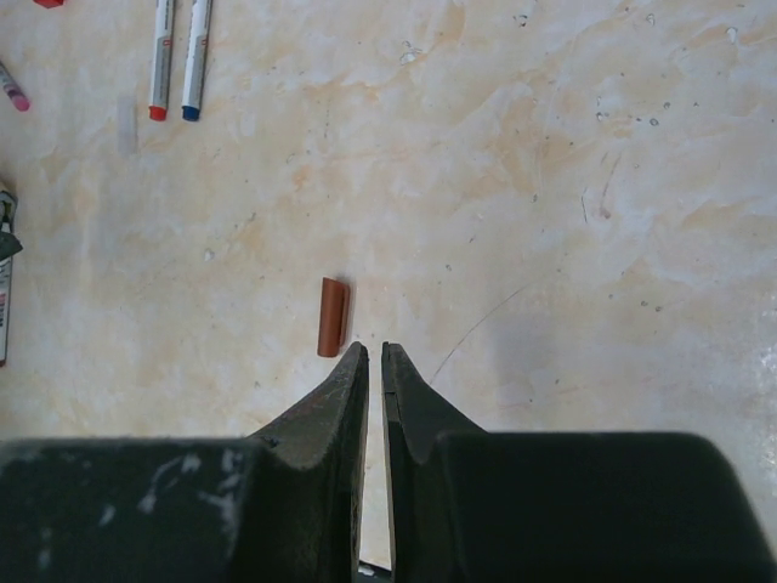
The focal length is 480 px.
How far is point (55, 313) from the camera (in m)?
0.387
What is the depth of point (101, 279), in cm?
35.9
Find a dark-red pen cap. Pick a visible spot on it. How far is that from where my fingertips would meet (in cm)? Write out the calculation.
Where the fingertips would meet: pixel (376, 360), depth ≈ 14.9 cm
Dark-red pen cap: pixel (333, 316), depth ≈ 25.2 cm
Ahead = object depth - fingertip depth = 25.2 - 14.9 = 10.3 cm
Right of the fingertips ≈ -2.5 cm
Down from the fingertips ≈ -0.9 cm
Total distance = sqrt(ahead^2 + right^2 + down^2) = sqrt(10.3^2 + (-2.5)^2 + (-0.9)^2) = 10.6 cm
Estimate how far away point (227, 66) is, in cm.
30.1
